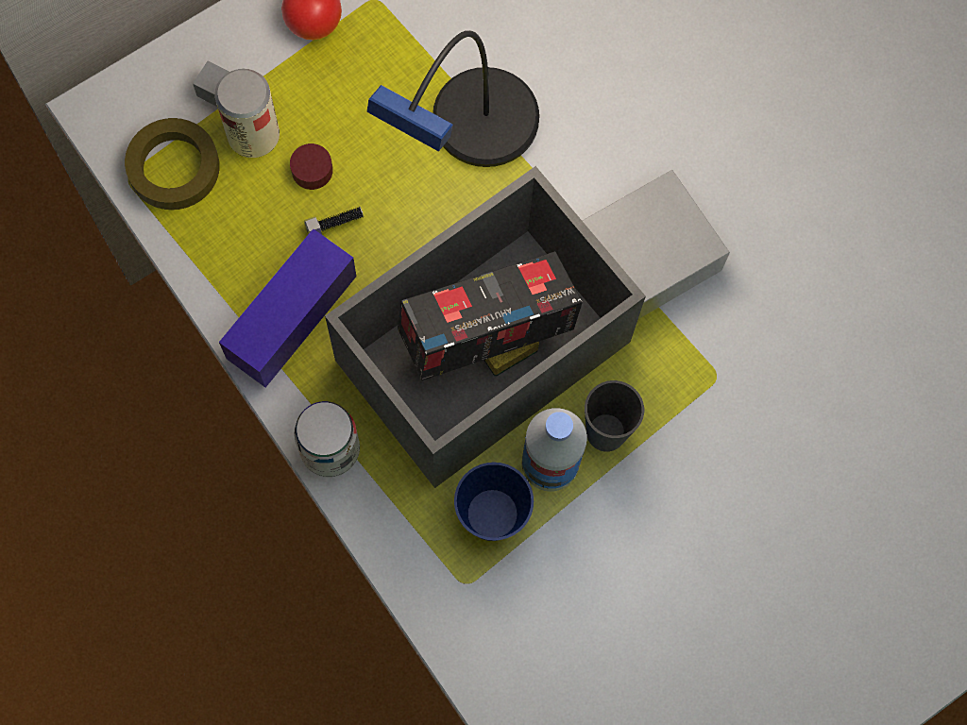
Tell me the distance from the camera to the bottle at [553, 449].
1.83 m

Estimate depth: the jar at [327, 439].
1.88 m

Estimate the camera's range to the cylinder at [311, 166].
2.05 m

which of the surface at [905, 3] and the surface at [426, 366] does the camera see from farther away
the surface at [905, 3]

Range to the surface at [408, 83]?
2.12 m

So how far away from us is the box at [488, 315] in this picture?
1.86 m

distance from camera to the surface at [845, 25]?
2.15 m

